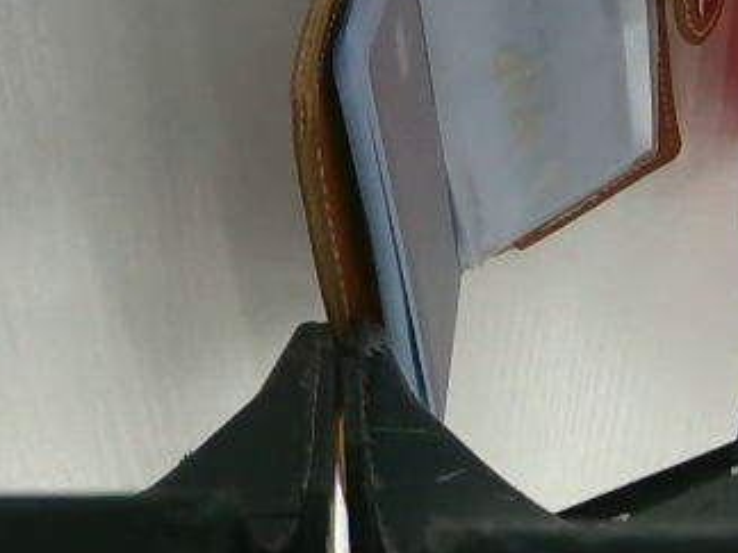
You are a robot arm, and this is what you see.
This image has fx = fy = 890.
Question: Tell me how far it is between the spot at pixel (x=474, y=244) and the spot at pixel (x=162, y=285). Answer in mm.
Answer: I get 76 millimetres.

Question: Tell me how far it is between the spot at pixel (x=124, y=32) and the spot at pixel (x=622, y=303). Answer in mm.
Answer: I get 171 millimetres.

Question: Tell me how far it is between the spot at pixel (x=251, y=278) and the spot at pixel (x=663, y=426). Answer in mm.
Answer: I get 171 millimetres.

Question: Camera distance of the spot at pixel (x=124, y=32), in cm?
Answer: It's 17.1 centimetres away.

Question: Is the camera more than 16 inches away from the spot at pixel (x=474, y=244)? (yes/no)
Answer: no

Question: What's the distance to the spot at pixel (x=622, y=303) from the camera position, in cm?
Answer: 27.4 centimetres, roughly.

